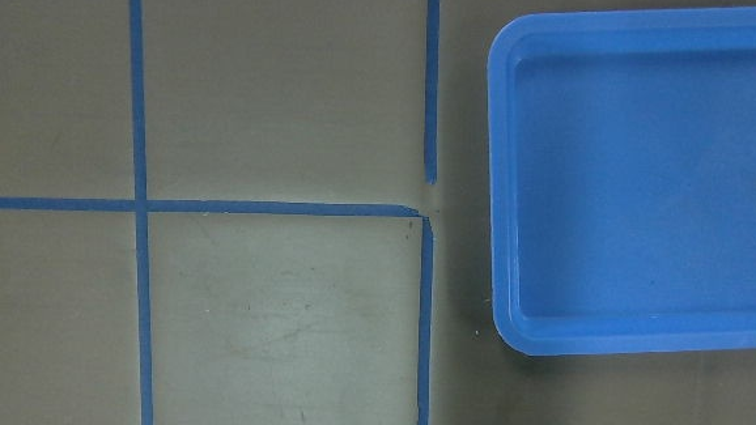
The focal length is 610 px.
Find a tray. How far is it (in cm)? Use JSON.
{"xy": [663, 140], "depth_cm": 49.9}
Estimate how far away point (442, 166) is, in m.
0.505
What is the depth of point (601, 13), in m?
0.458
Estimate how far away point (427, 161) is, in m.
0.504
